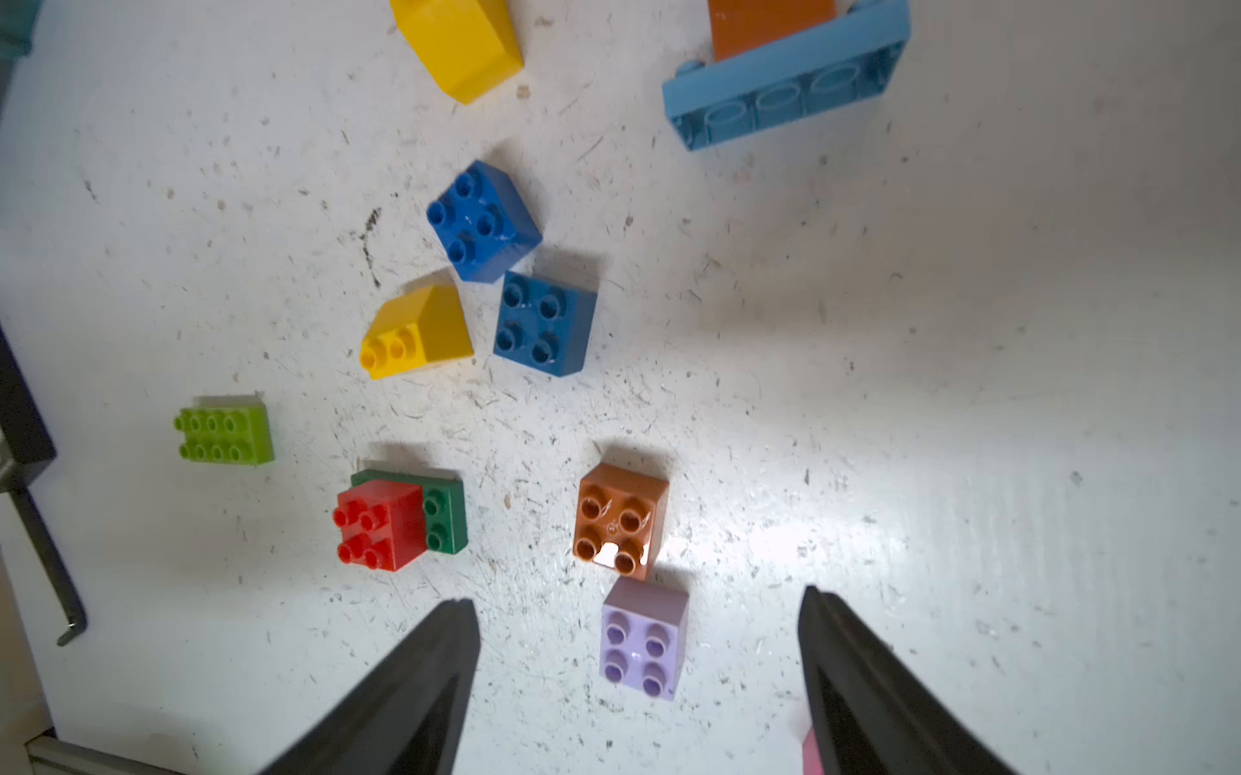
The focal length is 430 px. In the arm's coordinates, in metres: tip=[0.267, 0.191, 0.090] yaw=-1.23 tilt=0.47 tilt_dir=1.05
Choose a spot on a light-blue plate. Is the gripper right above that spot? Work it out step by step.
Light-blue plate: pixel (786, 87)
Going straight down, the gripper lands at: (700, 490)
Offset right in the picture ≈ 0.026 m
Offset up in the picture ≈ 0.124 m
Picture right, in the arm's axes = (cos(yaw), sin(yaw)) = (cos(-1.23), sin(-1.23)) = (0.334, -0.942)
Picture up, in the arm's axes = (-sin(yaw), cos(yaw)) = (0.942, 0.334)
Move = offset right * picture right + offset up * picture up = 0.026 * (0.334, -0.942) + 0.124 * (0.942, 0.334) = (0.125, 0.017) m
Goal = tip + move = (0.267, 0.191) + (0.125, 0.017) = (0.392, 0.208) m
Length of the move = sqrt(0.125^2 + 0.017^2) = 0.126 m
Lined up (within 0.02 m)? 0.126 >= 0.02, so no
